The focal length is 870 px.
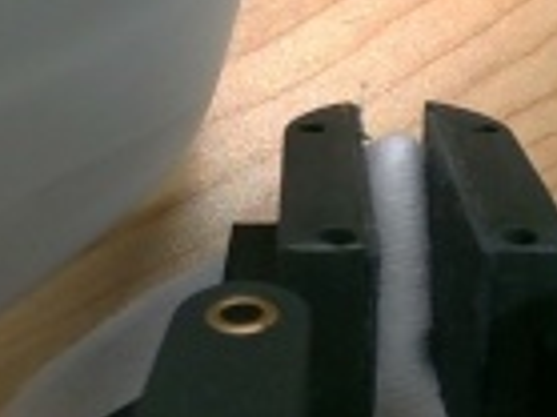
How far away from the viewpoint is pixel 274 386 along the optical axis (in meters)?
0.07

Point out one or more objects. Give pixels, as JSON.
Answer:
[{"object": "sock", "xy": [402, 254]}]

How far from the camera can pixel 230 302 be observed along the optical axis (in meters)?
0.08

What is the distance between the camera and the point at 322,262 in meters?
0.08

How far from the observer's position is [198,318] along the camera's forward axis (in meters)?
0.08
